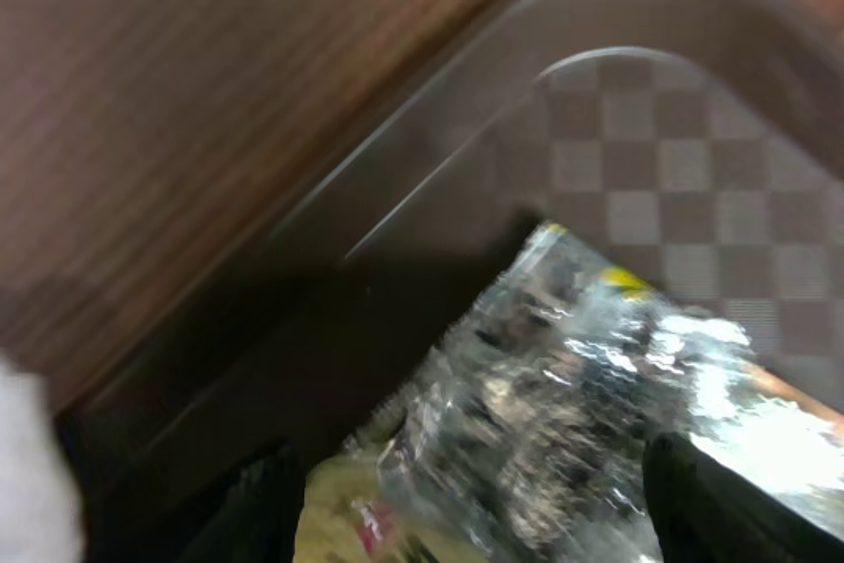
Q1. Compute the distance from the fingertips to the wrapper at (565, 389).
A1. 2.5 cm

